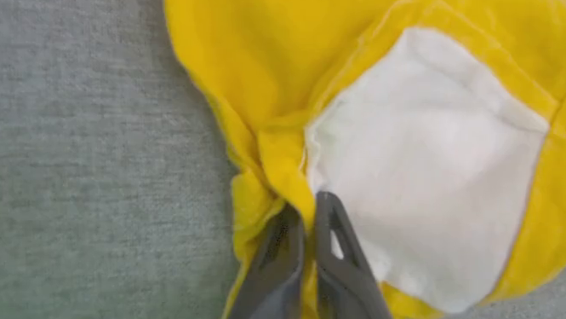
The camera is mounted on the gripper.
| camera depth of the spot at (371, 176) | 10.2 cm. |
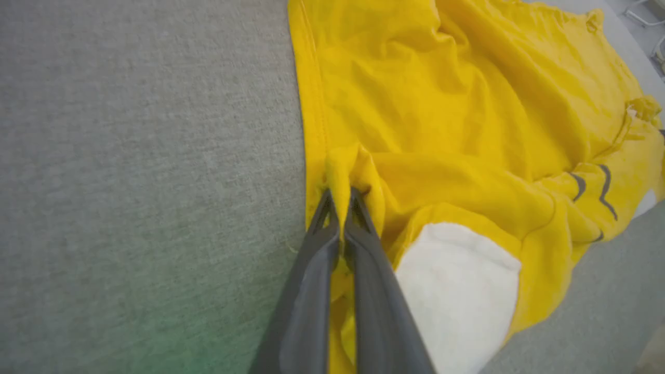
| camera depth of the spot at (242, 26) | 12.3 cm. |
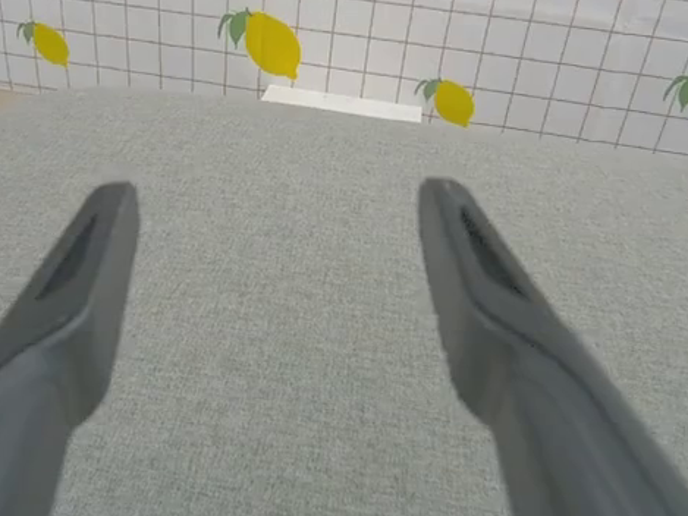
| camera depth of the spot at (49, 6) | 92.5 cm. |
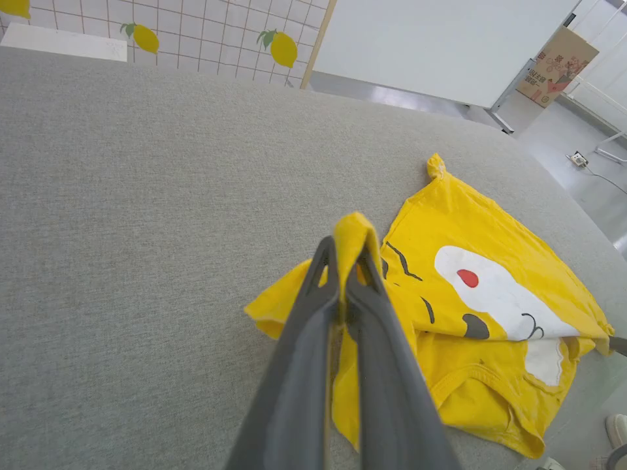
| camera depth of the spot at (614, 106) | 263.4 cm. |
